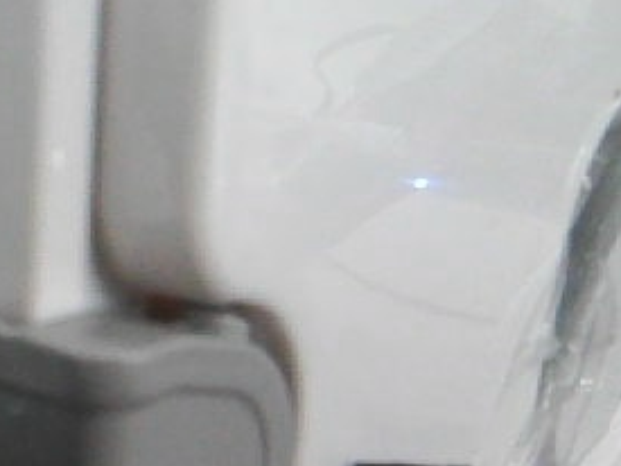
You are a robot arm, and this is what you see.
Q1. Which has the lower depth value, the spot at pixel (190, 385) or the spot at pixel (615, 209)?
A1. The spot at pixel (190, 385)

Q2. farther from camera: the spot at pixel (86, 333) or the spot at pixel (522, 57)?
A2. The spot at pixel (522, 57)

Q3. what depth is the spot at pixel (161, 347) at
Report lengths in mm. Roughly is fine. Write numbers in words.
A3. Eighty-four millimetres

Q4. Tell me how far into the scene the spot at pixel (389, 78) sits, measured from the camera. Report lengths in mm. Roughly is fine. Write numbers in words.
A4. One hundred twelve millimetres

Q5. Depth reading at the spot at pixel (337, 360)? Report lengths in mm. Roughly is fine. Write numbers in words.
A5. One hundred thirteen millimetres

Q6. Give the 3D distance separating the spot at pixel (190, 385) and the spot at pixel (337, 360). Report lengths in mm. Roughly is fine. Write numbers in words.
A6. Twenty-nine millimetres

